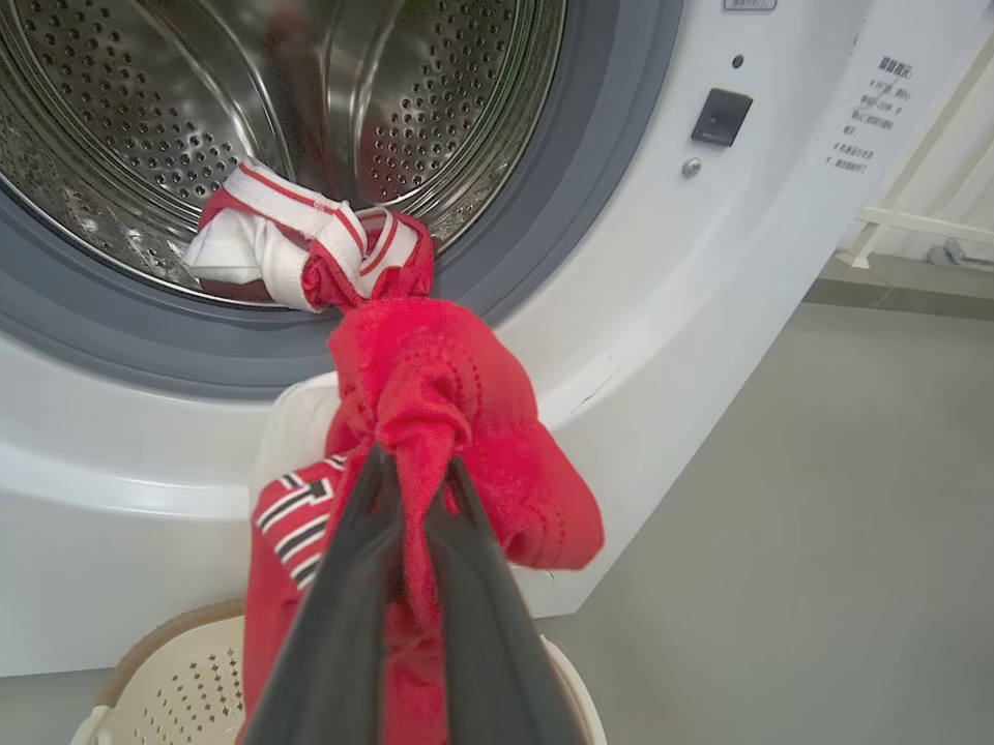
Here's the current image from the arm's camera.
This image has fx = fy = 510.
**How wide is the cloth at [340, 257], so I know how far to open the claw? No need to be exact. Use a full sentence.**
From the image, the width of the cloth at [340, 257] is estimated at 6 cm.

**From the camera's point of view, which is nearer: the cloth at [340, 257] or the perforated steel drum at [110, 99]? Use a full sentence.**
Depth-wise, of the cloth at [340, 257] and the perforated steel drum at [110, 99], the nearer is the cloth.

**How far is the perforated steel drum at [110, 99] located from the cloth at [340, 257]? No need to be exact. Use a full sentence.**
The vector from the perforated steel drum at [110, 99] to the cloth at [340, 257] has a length of 41 cm.

